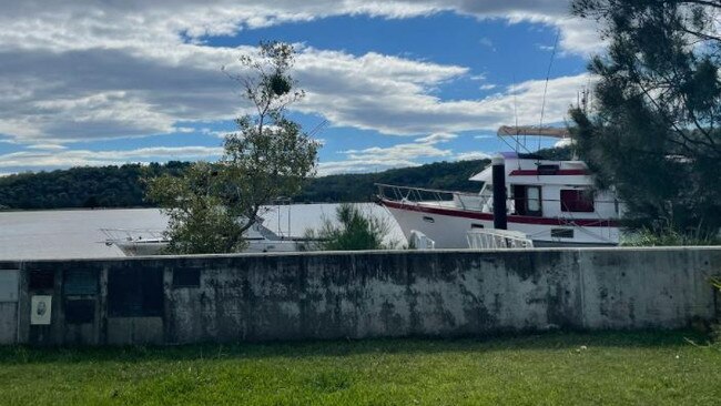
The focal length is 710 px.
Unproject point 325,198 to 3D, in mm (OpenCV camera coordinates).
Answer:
(-1070, -153, 21797)

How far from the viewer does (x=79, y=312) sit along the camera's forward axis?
870cm

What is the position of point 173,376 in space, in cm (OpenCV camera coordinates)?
(-179, 166, 682)

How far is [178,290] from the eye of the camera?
28.9 ft

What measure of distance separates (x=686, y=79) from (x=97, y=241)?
96.2 feet

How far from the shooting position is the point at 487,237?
52.5 feet

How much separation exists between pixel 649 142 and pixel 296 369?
1087 centimetres

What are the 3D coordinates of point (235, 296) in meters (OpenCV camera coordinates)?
(-1.54, 1.16, 8.80)

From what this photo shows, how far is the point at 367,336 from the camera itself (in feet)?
28.6

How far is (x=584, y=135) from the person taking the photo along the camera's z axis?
17.3 meters

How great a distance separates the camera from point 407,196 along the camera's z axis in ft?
94.8

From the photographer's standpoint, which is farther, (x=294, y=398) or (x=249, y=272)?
(x=249, y=272)

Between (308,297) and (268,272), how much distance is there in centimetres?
59

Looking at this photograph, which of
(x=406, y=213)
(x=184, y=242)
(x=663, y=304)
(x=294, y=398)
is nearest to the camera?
(x=294, y=398)

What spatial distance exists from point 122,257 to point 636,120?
36.7ft

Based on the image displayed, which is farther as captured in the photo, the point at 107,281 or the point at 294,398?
the point at 107,281

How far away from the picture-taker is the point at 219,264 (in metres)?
8.84

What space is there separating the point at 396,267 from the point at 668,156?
8.81m

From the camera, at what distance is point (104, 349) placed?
8.46 m

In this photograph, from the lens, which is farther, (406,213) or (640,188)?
(406,213)

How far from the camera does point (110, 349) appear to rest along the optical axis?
845 centimetres

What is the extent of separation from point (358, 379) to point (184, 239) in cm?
835

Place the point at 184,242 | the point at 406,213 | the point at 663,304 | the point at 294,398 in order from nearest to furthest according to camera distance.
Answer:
the point at 294,398 < the point at 663,304 < the point at 184,242 < the point at 406,213
